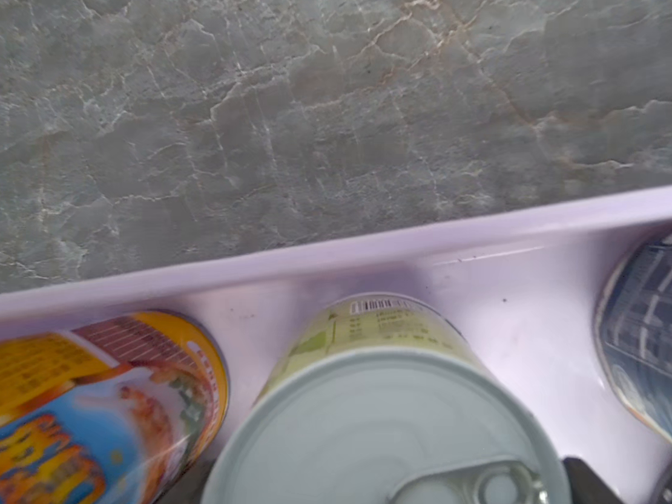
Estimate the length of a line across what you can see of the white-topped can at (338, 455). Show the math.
Real size: about 6.5 cm
Endpoints: (221, 455), (557, 455)
Size in the image = 557 - 221 = 336 px
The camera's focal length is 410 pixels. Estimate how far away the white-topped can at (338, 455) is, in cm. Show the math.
Depth = focal length * real size / size in the image = 410 * 6.5 / 336 = 7.9 cm
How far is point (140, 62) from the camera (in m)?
0.179
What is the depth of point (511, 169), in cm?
17.1
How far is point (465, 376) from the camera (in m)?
0.079
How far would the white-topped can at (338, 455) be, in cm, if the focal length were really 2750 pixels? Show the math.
Depth = focal length * real size / size in the image = 2750 * 6.5 / 336 = 53.2 cm
